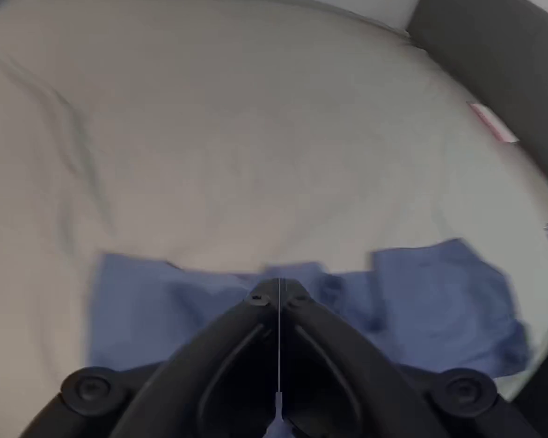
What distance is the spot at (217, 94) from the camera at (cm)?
About 38.4 centimeters.
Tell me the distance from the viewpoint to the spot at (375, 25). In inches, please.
About 39.0 inches.
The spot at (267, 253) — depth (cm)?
About 27.0 centimeters.
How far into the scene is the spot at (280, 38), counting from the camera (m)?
About 0.572 meters.
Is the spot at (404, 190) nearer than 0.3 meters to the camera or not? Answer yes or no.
No.
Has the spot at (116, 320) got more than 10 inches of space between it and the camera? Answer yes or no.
No.
